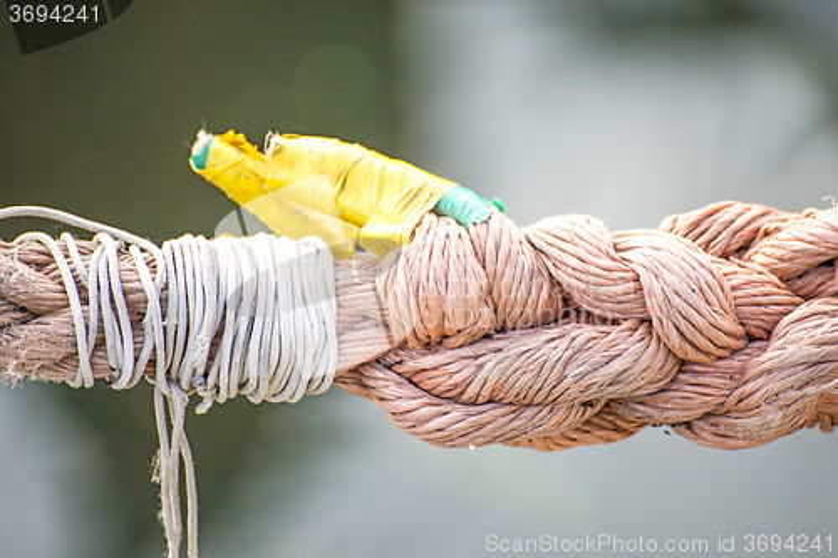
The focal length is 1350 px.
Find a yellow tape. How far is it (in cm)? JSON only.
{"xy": [320, 188], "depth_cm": 43.9}
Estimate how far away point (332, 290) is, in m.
0.41
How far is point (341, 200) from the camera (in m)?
0.44
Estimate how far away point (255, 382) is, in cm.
40.4
